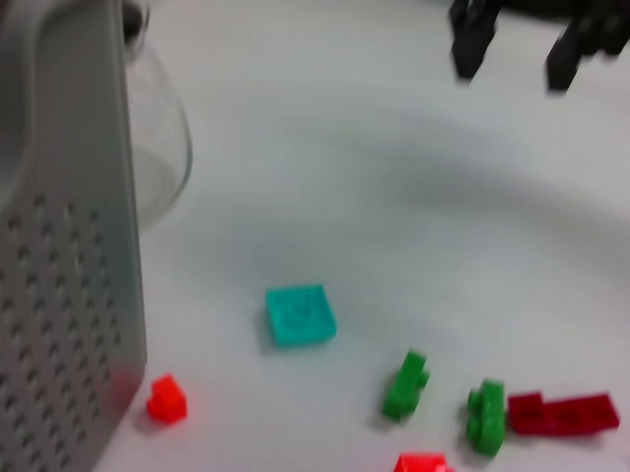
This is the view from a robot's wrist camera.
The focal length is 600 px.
Taking depth into account, point (426,308) and point (537,394) are 7.8 cm apart.
A string stretched from point (262,60) to point (92,98) would measure 42.6 cm.
The range from the camera to point (92,98) is 17.1 cm.
Point (262,60) is farther from the camera than point (469,429) by 30.3 cm.
Point (416,337) is at a depth of 32.2 cm.
Of point (537,394) and point (74,246), the one nearer the lens is point (74,246).
The distance from point (469,429) to point (416,337) is 6.1 cm.
The picture puts point (426,308) at a depth of 33.9 cm.
